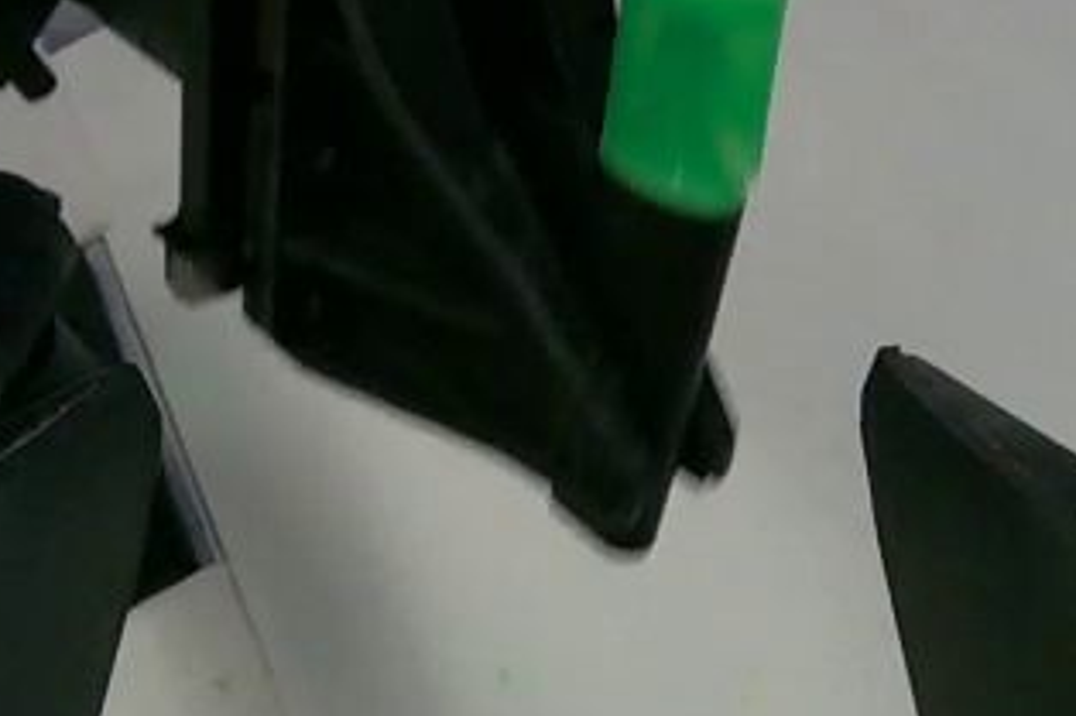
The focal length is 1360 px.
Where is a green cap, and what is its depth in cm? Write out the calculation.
Position in the image: (704, 5)
Edges: (615, 68), (768, 90)
Size in pixels = sqrt((768 - 615)**2 + (90 - 68)**2) = 155 px
Actual size ~ 2.2 cm
Depth = focal length * actual size / size in pixels = 1360 * 2.2 / 155 = 19.3 cm
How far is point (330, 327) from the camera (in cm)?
25.4
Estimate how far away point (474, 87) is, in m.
0.244
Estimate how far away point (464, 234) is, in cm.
22.4
